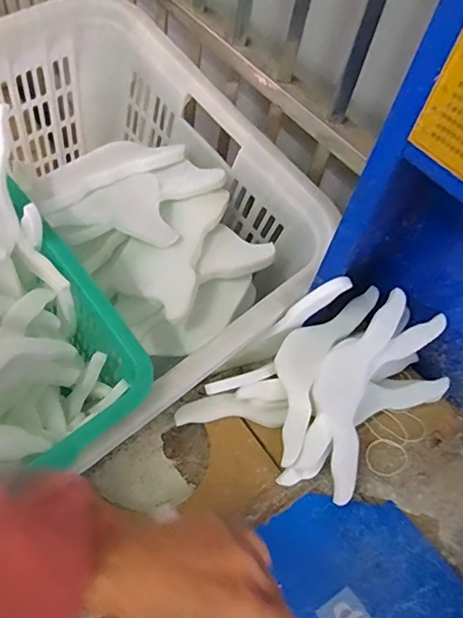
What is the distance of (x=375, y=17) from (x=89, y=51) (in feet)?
1.493

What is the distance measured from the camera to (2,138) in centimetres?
51.9

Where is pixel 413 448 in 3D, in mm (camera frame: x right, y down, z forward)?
(224, 175, 631)

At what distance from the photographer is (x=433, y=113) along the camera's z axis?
0.431m

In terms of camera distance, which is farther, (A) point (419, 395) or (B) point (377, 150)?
(A) point (419, 395)

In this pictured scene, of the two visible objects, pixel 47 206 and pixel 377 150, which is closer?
pixel 377 150

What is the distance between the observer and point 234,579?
0.279 m

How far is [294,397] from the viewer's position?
590 mm

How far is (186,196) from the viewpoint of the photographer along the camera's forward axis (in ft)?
2.543

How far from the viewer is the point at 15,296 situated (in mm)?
570

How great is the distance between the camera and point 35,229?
550mm

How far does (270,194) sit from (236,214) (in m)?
0.068

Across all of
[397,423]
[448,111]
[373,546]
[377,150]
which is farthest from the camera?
[397,423]

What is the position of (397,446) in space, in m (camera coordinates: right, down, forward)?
(0.204, 0.172, 0.629)

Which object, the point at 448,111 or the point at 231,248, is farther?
the point at 231,248

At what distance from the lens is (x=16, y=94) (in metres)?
0.789

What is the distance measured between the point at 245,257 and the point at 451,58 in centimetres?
37.2

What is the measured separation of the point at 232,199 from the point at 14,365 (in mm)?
439

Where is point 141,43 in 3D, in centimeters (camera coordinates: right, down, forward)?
(-14.1, -39.7, 79.9)

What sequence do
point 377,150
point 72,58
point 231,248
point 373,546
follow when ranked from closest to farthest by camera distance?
point 377,150 < point 373,546 < point 231,248 < point 72,58

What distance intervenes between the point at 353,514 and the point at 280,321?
0.240 meters

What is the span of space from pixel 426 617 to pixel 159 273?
51.5cm

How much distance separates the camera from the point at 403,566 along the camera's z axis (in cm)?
53.8
